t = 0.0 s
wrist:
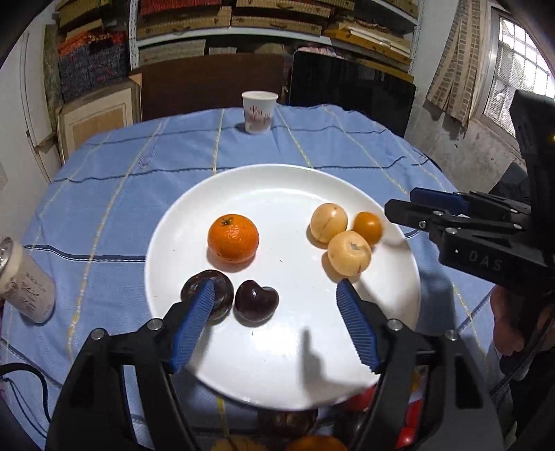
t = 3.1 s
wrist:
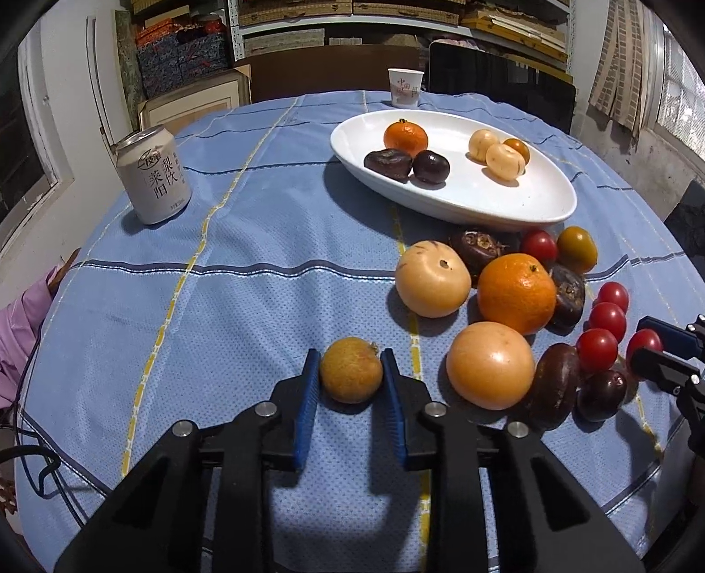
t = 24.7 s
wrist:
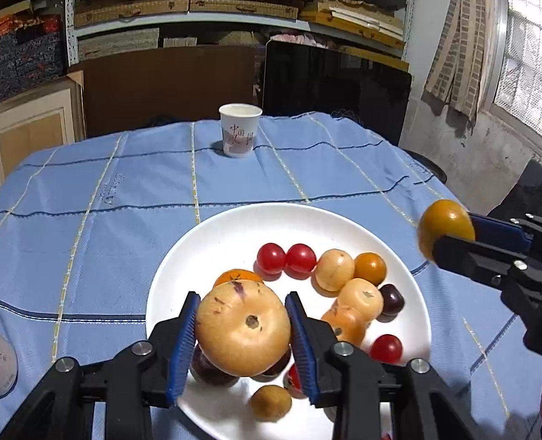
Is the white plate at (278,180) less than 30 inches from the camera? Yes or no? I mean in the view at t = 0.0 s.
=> yes
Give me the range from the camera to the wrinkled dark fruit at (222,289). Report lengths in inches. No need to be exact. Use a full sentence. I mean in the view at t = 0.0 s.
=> The estimated depth of the wrinkled dark fruit at (222,289) from the camera is 6 inches.
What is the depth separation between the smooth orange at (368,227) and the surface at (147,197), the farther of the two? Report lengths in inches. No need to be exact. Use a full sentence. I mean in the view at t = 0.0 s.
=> The surface at (147,197) sits deeper in the scene than the smooth orange at (368,227), by 2 inches.
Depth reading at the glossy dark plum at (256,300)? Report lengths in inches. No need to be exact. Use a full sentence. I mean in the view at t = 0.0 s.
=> The camera is separated from the glossy dark plum at (256,300) by 6 inches.
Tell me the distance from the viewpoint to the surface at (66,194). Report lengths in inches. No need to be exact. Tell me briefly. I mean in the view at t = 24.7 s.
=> The surface at (66,194) is at a depth of 12 inches.
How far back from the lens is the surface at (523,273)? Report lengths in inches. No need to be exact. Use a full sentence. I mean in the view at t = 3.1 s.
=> The distance between the lens and the surface at (523,273) is 5 inches.
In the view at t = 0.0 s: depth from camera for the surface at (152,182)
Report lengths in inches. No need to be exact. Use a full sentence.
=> The surface at (152,182) appears at a camera distance of 11 inches.
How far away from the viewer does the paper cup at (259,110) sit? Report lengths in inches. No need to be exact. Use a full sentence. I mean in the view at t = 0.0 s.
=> The distance from the camera to the paper cup at (259,110) is 14 inches.
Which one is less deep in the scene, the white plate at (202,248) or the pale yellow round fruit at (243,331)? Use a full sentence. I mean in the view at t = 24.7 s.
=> Of the pale yellow round fruit at (243,331) and the white plate at (202,248), the one nearer the lens is the pale yellow round fruit.
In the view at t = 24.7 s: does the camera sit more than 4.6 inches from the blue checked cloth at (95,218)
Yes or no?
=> yes
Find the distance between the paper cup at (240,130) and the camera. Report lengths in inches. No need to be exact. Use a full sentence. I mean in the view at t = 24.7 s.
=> The picture puts the paper cup at (240,130) at a depth of 16 inches.
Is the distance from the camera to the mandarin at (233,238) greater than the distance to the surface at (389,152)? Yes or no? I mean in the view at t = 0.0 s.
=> no
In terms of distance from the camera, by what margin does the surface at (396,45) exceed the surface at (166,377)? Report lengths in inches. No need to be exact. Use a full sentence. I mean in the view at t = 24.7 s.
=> Behind the surface at (166,377), at a greater camera distance, sits the surface at (396,45), by 46 inches.
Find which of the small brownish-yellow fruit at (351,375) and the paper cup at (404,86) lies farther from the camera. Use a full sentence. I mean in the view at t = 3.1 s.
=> When the small brownish-yellow fruit at (351,375) and the paper cup at (404,86) are compared by camera distance, the farther is the paper cup.
